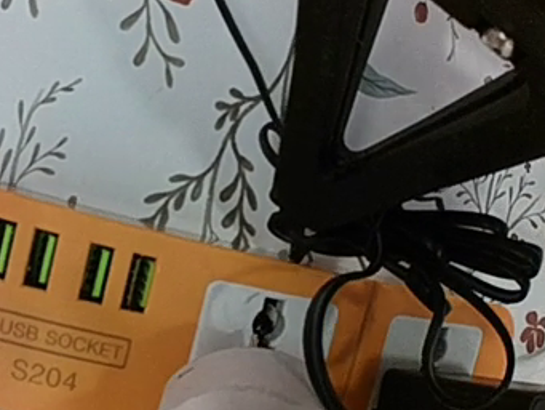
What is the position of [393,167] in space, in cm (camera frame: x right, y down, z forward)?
(2.4, -0.7, 10.4)

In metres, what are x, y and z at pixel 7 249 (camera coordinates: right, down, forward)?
(-0.056, 0.010, 0.106)

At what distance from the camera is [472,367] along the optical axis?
0.150 metres

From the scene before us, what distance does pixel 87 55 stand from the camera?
0.139 meters

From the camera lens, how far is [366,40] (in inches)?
3.97

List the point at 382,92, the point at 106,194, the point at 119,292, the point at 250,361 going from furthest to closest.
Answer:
1. the point at 382,92
2. the point at 106,194
3. the point at 119,292
4. the point at 250,361

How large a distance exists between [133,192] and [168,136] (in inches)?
0.72

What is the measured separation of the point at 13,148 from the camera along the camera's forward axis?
133mm

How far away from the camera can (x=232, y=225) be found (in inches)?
6.07

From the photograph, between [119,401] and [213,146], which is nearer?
[119,401]

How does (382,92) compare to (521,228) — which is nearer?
(382,92)

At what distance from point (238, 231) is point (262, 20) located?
0.063 meters

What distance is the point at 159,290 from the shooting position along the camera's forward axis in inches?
4.61

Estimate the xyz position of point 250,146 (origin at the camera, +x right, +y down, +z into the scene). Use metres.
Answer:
(-0.006, -0.017, 0.155)

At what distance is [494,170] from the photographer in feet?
0.299

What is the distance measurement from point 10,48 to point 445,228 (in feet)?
0.392

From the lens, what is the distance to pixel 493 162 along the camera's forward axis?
9.0 centimetres

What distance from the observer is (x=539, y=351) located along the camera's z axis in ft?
0.651

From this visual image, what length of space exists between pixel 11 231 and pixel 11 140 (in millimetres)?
38

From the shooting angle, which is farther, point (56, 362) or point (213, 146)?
point (213, 146)

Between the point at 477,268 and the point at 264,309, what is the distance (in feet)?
0.162

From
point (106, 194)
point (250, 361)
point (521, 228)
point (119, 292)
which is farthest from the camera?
point (521, 228)

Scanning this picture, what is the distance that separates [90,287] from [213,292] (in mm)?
27
